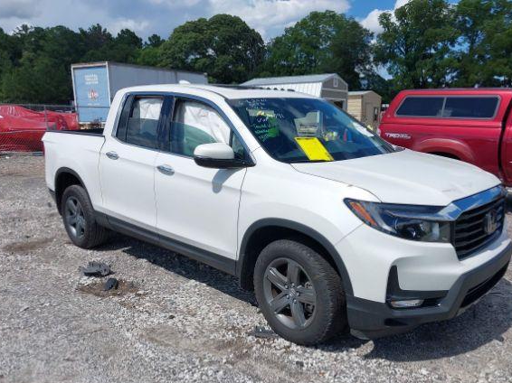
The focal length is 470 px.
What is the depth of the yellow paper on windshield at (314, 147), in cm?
365.6
